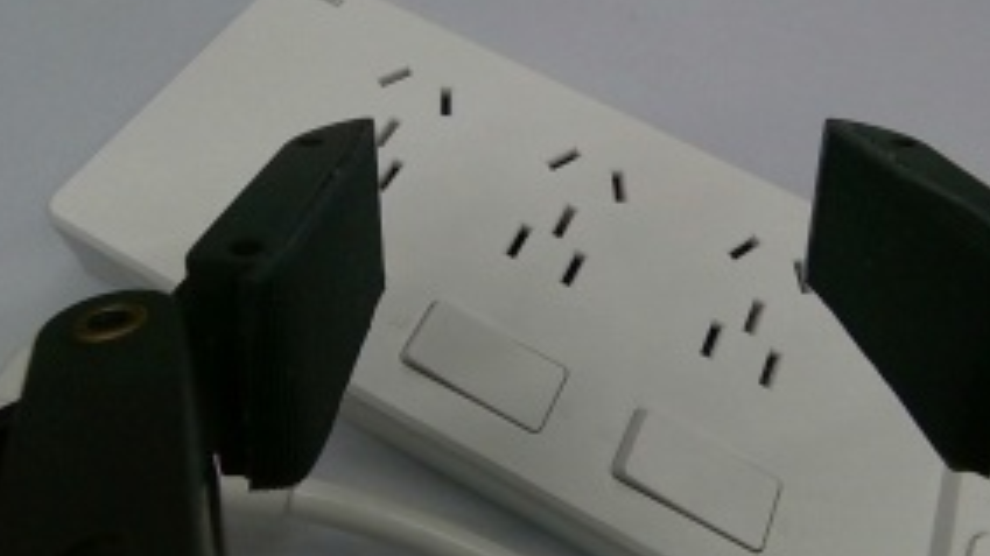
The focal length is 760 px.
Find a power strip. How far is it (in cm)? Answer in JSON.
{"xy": [606, 361], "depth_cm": 14.6}
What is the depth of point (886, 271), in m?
0.092
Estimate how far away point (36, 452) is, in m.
0.056
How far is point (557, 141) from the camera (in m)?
0.172
